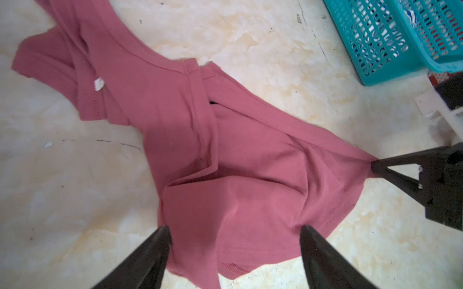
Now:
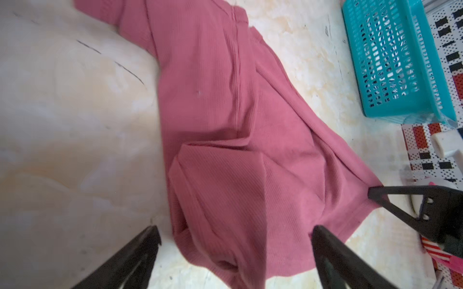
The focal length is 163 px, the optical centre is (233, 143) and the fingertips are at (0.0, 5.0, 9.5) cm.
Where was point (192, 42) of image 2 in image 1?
[154, 111]
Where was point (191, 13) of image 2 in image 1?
[147, 93]
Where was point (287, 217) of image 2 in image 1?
[263, 217]
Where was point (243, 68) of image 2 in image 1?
[199, 111]
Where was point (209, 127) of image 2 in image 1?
[185, 164]
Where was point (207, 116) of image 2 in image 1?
[181, 157]
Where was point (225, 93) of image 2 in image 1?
[189, 136]
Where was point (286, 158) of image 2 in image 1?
[260, 165]
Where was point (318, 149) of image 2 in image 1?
[297, 145]
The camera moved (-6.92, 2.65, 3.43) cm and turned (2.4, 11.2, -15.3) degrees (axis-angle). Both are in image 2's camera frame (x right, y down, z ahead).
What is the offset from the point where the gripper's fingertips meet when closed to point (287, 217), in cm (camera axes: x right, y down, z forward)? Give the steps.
Match in image 1: (263, 217)
Lens distortion: small
Without the rotation = (263, 217) rotated by (-2.4, -11.2, 15.3) degrees = (210, 226)
Disparity in x = 210 - 287 = -77 px
Pixels from centre = 210 - 233 = -23 px
Depth = (focal length · move right - pixels from centre · move ahead) / disparity = (163 · (-6.92) - (-23) · 3.43) / (-77) = (-1127.96 - (-78.89)) / (-77) = -1049.07 / (-77) = 13.6 cm
Right of the camera ≈ 4.6 cm
Down from the camera ≈ 5.8 cm
From the fingertips = (right, down, depth) - fingertips = (4.6, 5.8, 13.6) - (0.0, 5.0, 9.5) = (4.6, 0.8, 4.1) cm
If I closed now, would that point be between the fingertips? no
